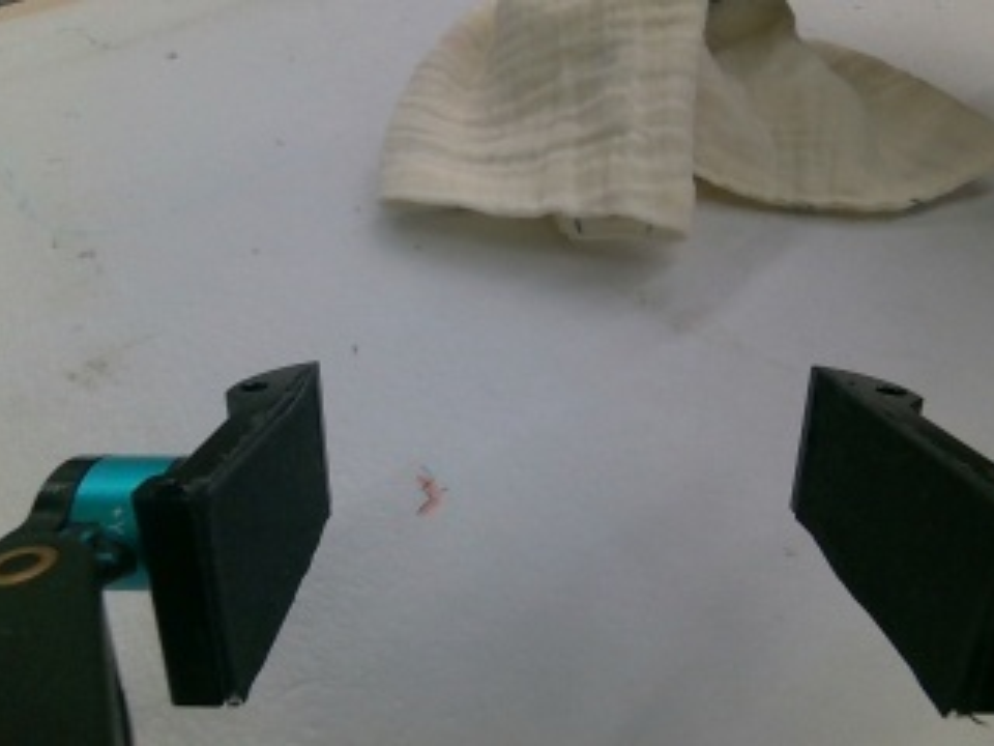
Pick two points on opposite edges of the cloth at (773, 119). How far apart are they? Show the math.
Real size ≈ 23.5 cm
Endpoints: (392, 119), (986, 119)
Size in the image = 986 - 392 = 594 px
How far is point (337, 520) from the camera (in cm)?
16.0
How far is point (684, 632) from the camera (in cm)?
14.3
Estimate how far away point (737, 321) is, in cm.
20.6
